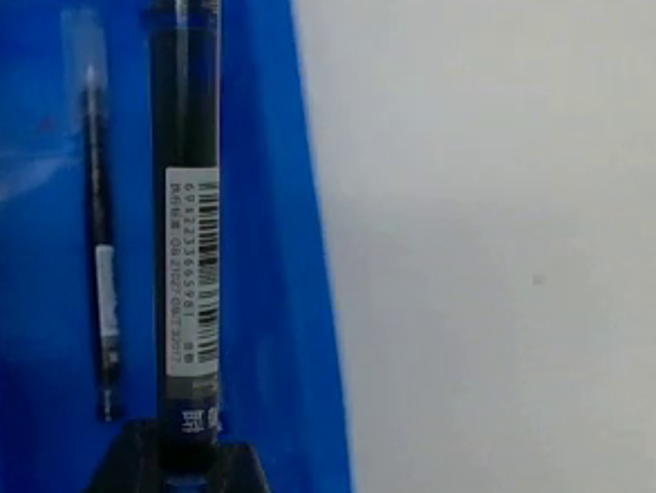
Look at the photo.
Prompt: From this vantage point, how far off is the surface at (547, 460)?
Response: 0.337 m

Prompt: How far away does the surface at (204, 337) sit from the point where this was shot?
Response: 0.123 m

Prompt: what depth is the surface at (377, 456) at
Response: 0.318 m

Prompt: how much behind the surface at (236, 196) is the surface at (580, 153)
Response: 0.091 m

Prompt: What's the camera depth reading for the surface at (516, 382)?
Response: 0.340 m

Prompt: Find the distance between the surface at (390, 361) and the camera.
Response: 0.326 m

